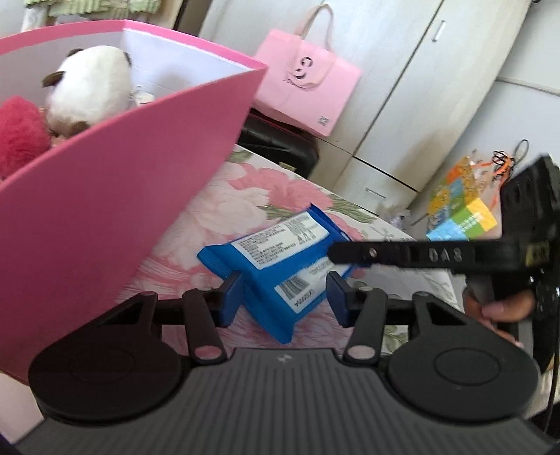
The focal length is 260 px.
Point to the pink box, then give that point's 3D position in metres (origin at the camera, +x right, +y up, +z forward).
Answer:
(116, 209), at (-0.062, 0.002, 0.084)

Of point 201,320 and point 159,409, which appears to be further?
point 201,320

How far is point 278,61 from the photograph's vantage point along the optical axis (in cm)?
67.7

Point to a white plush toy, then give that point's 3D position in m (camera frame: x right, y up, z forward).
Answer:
[87,87], at (-0.123, 0.081, 0.115)

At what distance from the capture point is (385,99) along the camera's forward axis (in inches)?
31.28

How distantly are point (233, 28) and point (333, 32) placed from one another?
0.330 metres

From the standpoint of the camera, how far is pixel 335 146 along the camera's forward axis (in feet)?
3.046

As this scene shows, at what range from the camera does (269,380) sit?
1.99 inches

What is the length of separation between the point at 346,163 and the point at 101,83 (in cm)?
92.3

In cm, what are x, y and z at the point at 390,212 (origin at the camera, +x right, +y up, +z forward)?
(45.4, 1.6, 104.0)

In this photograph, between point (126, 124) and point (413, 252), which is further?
point (413, 252)

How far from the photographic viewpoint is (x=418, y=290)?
0.832ft

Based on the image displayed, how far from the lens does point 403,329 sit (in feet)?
0.652

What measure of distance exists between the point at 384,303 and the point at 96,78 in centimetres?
20.1

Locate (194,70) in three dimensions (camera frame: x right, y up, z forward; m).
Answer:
(-0.093, 0.153, 0.234)

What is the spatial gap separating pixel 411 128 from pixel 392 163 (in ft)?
0.529

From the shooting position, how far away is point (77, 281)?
0.071m

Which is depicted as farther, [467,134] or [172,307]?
[467,134]

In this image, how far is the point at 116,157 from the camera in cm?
6.9
